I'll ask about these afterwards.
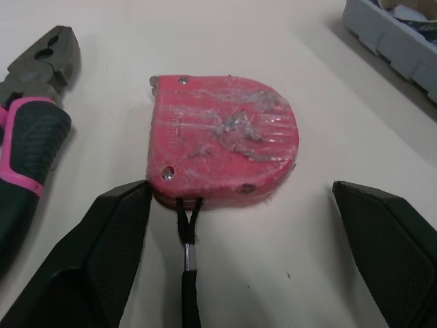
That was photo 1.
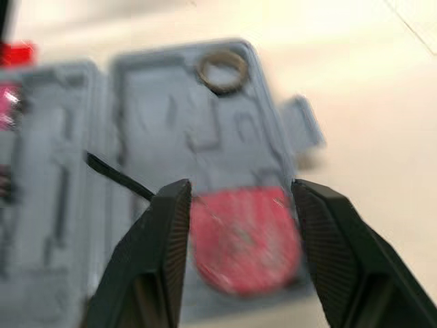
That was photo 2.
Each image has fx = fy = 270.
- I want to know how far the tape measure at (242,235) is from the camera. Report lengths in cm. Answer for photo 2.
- 14.9 centimetres
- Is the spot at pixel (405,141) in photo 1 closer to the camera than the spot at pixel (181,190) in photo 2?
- no
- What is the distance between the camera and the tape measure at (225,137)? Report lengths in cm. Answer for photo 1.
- 9.8 centimetres
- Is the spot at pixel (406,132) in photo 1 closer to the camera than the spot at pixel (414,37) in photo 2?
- yes
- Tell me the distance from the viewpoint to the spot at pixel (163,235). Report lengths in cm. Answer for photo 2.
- 6.8 centimetres
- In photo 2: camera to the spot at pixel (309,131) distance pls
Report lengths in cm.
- 16.8 centimetres
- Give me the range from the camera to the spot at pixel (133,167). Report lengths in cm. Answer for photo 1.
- 10.6 centimetres
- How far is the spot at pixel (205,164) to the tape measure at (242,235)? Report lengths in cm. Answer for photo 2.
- 5.5 centimetres
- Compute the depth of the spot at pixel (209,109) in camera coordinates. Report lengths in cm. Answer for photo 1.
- 10.5 centimetres
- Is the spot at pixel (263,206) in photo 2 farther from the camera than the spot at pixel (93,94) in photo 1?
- yes
